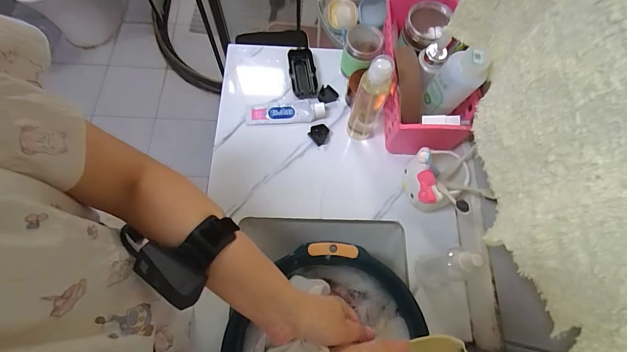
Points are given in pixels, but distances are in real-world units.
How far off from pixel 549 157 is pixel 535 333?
0.788 ft

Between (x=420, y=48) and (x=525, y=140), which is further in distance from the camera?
(x=420, y=48)

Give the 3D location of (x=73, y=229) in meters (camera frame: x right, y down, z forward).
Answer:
(-0.184, 0.041, 0.249)

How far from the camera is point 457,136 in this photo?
21.10 inches

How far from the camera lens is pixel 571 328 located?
0.32 meters

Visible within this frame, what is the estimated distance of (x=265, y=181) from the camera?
23.63 inches

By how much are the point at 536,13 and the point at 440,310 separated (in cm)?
49.1

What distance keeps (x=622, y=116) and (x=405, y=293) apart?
0.41 meters

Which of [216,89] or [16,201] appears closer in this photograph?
[16,201]

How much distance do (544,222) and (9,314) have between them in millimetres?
435

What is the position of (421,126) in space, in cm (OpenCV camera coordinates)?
(16.9, -7.7, 50.6)

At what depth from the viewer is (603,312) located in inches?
11.29

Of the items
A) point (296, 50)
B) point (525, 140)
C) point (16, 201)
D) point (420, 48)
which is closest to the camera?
point (16, 201)

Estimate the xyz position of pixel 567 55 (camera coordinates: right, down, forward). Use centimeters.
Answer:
(24.5, -11.7, 31.4)

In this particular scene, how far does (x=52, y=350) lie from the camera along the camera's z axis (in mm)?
229

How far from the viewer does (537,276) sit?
1.096 ft

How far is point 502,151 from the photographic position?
0.42m

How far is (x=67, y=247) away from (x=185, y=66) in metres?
1.68

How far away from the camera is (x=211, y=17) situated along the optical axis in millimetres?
1283

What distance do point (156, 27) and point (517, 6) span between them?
1889 millimetres

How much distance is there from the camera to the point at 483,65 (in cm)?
44.9

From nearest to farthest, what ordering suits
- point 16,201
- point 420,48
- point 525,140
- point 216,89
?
point 16,201, point 525,140, point 420,48, point 216,89

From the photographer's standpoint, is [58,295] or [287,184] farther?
[287,184]
